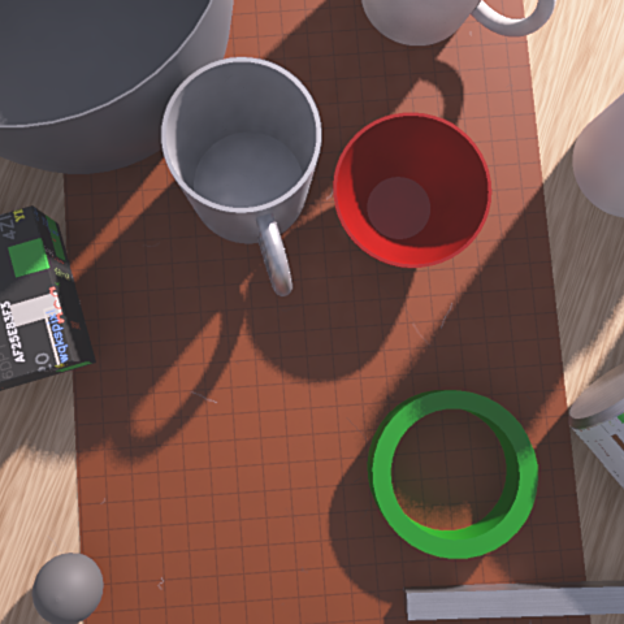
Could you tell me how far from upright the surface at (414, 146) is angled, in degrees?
31

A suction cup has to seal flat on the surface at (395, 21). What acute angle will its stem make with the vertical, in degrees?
85

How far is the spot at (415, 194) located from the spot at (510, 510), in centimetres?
20

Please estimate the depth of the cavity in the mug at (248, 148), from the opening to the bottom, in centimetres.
10

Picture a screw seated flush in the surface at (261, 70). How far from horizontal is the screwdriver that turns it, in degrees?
3

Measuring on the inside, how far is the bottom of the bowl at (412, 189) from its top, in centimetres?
4

